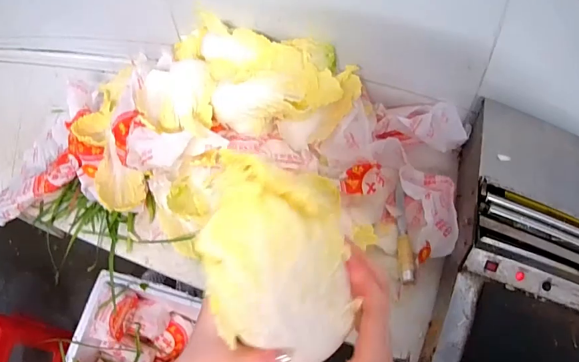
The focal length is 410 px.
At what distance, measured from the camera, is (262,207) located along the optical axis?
20.0 cm

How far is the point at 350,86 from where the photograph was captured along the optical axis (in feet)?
2.287

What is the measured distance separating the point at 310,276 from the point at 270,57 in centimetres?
51.8

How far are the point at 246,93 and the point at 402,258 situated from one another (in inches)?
14.94

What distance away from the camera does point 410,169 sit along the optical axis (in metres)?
0.751

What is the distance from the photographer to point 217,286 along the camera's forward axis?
8.46 inches

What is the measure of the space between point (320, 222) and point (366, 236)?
18.55 inches

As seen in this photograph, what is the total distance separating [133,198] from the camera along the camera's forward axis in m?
0.741

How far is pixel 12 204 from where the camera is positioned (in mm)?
731

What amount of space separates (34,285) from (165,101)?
1467 millimetres

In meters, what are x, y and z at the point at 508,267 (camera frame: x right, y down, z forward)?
(0.337, 0.119, 0.550)

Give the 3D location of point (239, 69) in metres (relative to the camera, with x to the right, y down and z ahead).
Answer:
(-0.079, -0.186, 0.664)

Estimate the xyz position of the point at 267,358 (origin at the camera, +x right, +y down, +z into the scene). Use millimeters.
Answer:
(-11, 110, 238)

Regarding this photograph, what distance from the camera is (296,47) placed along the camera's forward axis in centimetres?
69.5

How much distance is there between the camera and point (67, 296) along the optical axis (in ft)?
5.048

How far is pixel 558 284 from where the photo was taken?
531mm
